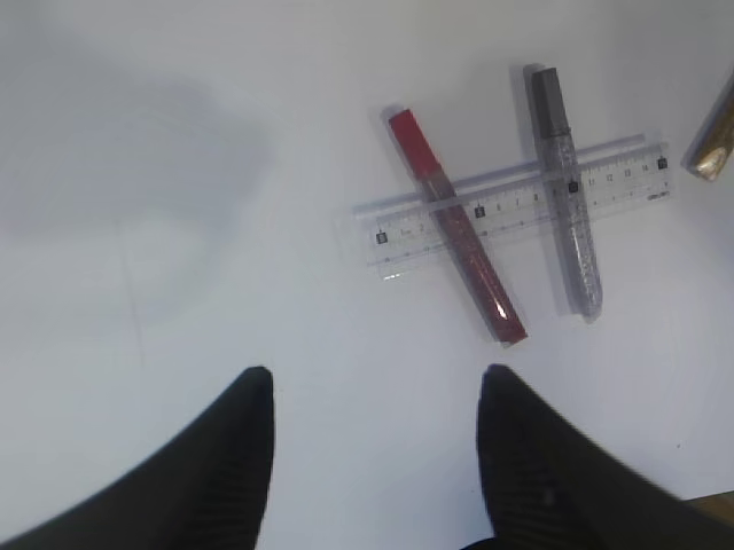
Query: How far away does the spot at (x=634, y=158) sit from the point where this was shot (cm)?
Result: About 29.1 centimeters.
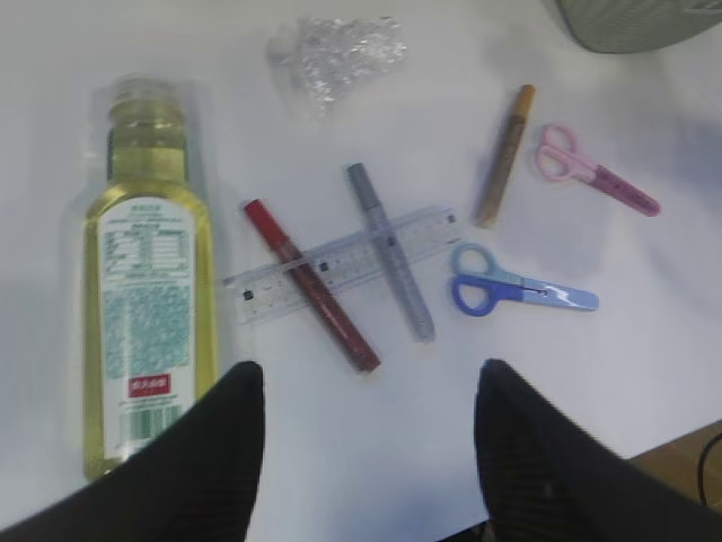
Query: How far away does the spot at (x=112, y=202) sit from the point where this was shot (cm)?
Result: About 27.3 centimeters.
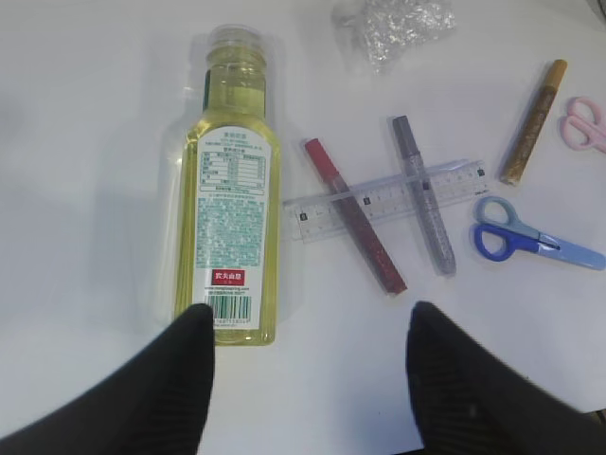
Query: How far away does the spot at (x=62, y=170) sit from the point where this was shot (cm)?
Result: About 31.2 centimeters.
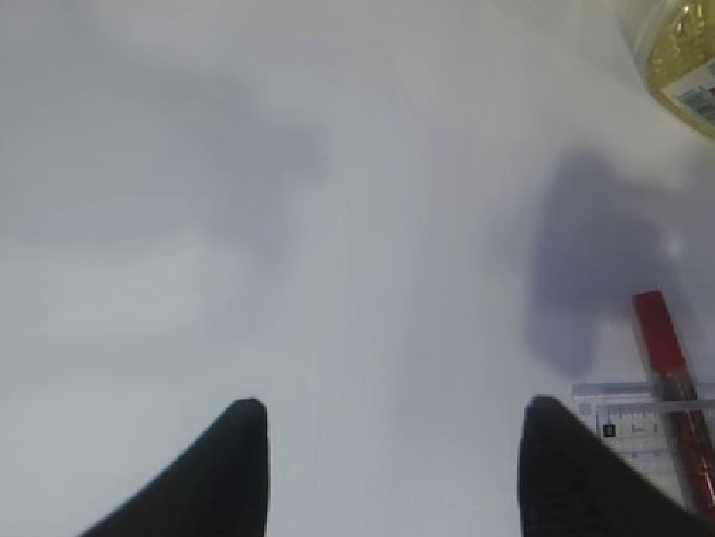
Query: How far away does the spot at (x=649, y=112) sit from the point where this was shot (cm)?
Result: About 30.2 centimeters.
